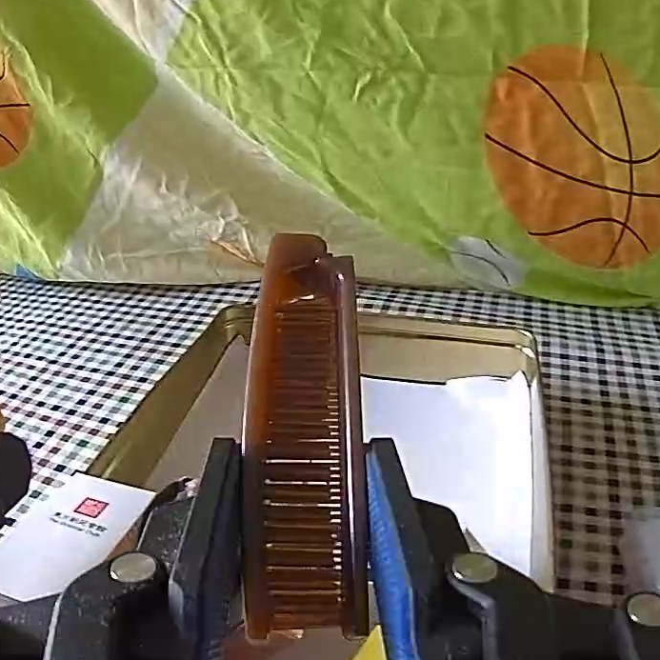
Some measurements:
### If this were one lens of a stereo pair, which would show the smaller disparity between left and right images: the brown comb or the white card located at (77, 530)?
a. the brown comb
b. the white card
b

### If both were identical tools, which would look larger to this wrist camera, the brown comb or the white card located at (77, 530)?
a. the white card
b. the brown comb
b

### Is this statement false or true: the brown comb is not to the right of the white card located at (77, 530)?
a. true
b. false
b

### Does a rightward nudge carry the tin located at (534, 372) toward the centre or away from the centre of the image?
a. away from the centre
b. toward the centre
a

